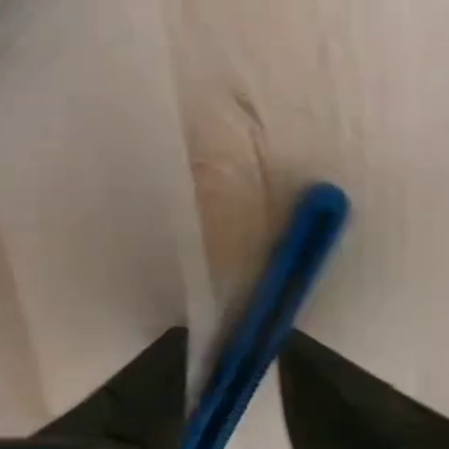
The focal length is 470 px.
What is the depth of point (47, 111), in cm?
8.6
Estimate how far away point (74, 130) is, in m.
0.09
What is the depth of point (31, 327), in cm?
10.3
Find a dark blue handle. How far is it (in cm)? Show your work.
Location: (253, 348)
Opposite edges: (228, 340), (270, 361)
Span in the image = √((270 - 228)² + (361 - 340)²) = 47 px
Physical span ≈ 1.1 cm
Depth = focal length × physical span / span in the image = 470 × 1.1 / 47 = 11.0 cm
